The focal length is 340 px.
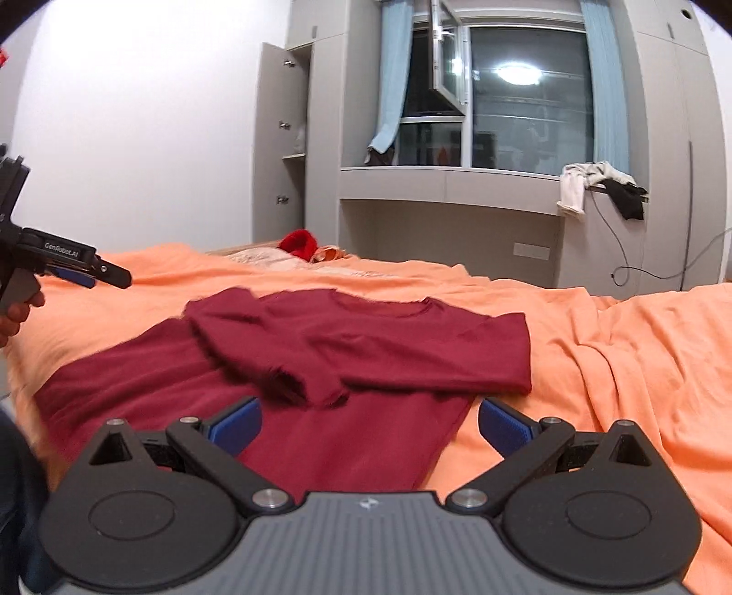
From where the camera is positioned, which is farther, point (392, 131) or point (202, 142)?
point (392, 131)

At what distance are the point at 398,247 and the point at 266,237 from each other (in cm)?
98.0

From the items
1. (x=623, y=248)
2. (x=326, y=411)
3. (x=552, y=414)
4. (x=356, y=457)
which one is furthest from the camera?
(x=623, y=248)

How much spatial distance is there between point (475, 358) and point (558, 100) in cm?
270.3

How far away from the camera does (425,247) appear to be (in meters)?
2.437

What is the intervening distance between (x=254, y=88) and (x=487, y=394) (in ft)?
7.935

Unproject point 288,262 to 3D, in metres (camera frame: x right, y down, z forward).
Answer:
(-0.294, -0.199, 1.196)

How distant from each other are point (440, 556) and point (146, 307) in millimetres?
641

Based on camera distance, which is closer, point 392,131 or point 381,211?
point 392,131

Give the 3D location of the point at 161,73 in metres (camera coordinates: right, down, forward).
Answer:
(-1.180, -1.380, 1.267)

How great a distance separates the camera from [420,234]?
242.9 centimetres

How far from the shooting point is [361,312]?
530 millimetres

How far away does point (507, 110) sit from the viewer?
84.52 inches

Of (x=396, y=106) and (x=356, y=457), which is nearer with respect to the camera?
(x=356, y=457)

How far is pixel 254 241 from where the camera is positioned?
2.240 metres

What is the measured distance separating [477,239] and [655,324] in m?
1.984

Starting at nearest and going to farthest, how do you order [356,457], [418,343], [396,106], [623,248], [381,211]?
[356,457] → [418,343] → [623,248] → [396,106] → [381,211]

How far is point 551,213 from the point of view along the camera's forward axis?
5.002 feet

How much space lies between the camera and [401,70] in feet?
6.603

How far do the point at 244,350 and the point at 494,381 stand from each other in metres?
0.259

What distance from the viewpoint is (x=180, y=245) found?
39.06 inches

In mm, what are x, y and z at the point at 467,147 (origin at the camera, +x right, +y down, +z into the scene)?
(720, -1252, 2221)

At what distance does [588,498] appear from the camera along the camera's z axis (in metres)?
0.051
